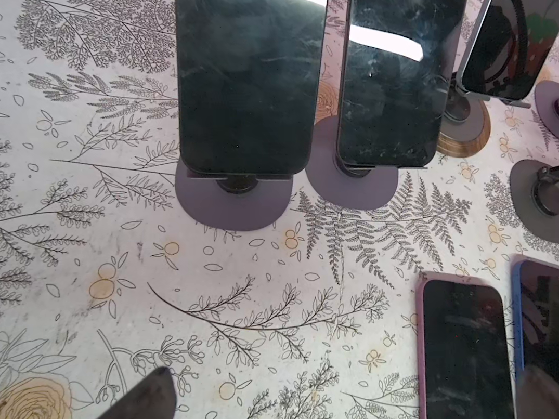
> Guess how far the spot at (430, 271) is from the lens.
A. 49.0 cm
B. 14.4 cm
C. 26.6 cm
C
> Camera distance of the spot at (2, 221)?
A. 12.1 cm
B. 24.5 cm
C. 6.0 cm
B
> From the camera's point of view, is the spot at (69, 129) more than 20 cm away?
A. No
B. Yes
B
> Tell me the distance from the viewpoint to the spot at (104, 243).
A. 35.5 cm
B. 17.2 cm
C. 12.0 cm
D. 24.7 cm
D
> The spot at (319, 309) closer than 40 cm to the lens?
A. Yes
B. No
A
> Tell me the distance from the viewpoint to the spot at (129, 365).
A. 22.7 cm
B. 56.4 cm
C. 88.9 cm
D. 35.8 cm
A
